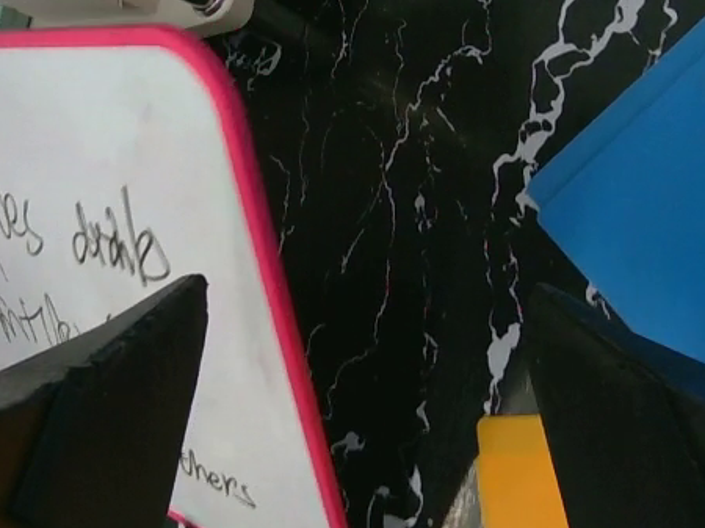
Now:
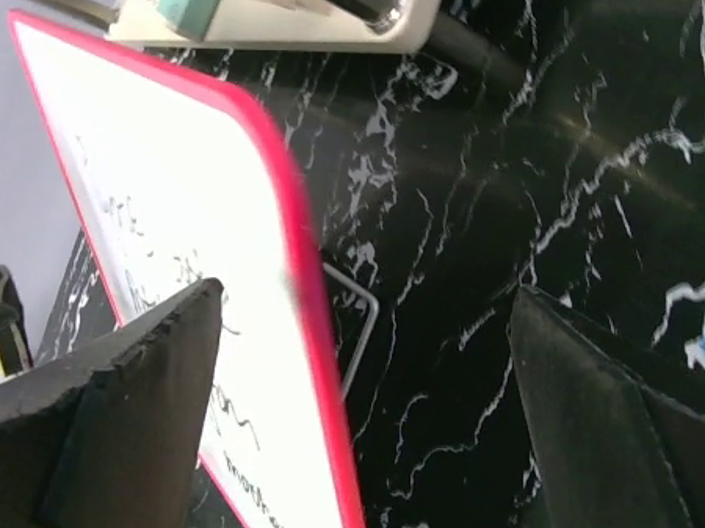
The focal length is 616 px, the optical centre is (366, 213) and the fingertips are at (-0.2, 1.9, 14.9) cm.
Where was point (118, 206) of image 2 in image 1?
out of view
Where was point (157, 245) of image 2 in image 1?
[47, 233]
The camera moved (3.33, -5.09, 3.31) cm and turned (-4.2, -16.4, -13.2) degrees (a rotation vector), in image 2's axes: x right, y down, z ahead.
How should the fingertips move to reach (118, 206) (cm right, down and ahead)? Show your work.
Same point in image 1: out of view, so can't triangulate
Depth by eye ≈ 30.6 cm
Right of the camera = (x − centre x) × depth / focal length = (118 − 366) × 30.6 / 616 = -12.3 cm
Down from the camera = (y − centre y) × depth / focal length = (206 − 213) × 30.6 / 616 = -0.3 cm
From the fingertips = (right, down, depth) − fingertips = (-12.3, -0.3, 30.6) − (-0.2, 1.9, 14.9) = (-12.1, -2.2, 15.7) cm
If I closed now, would that point be between the fingertips? no
